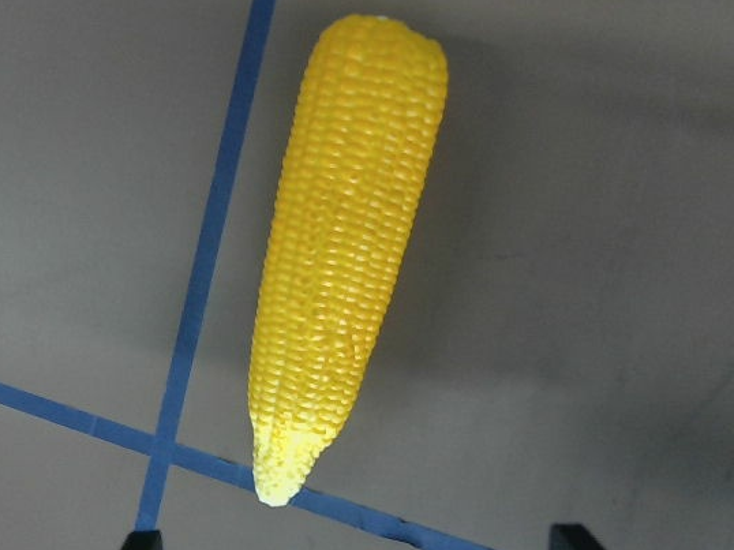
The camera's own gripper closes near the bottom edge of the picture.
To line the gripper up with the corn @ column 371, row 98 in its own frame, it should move 11 mm right and 124 mm up.
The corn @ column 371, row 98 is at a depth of 209 mm.
